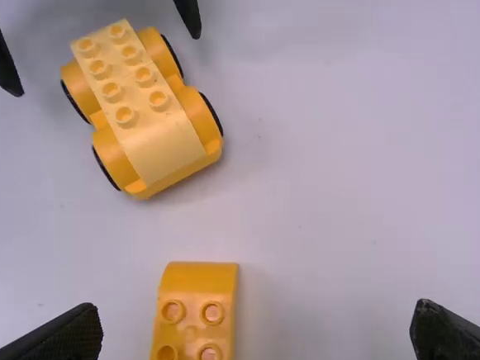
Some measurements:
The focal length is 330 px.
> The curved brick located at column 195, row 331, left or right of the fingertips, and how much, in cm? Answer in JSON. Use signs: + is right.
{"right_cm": -2.3}
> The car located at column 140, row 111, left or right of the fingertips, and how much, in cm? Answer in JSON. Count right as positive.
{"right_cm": -5.1}
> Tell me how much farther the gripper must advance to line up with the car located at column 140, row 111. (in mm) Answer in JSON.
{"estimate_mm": 77}
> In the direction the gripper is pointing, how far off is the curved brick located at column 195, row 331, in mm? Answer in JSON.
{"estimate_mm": 20}
